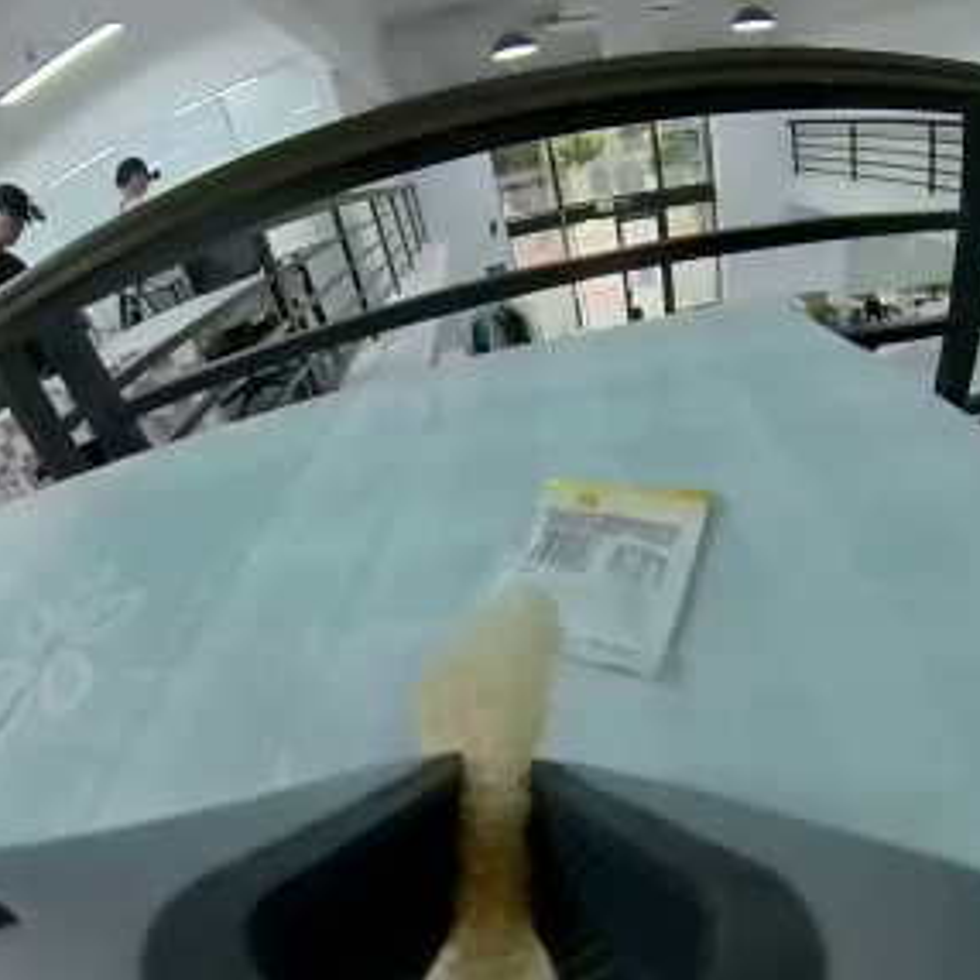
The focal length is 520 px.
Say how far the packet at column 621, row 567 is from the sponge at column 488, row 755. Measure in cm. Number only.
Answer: 13.7
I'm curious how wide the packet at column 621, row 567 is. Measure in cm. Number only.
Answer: 7.7
